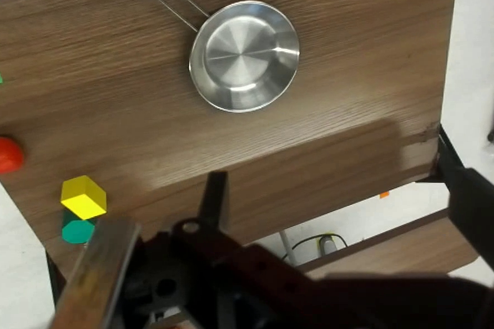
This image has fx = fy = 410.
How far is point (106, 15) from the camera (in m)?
0.427
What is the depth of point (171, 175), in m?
0.547
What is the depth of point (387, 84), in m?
0.585
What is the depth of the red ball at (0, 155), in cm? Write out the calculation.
Actual span ≈ 4.1 cm
Opposite edges: (0, 136), (0, 174)
Span in pixels = 174 − 136 = 38 px
Distance from the camera = focal length × actual span ÷ span in pixels = 410 × 4.1 ÷ 38 = 44.2 cm
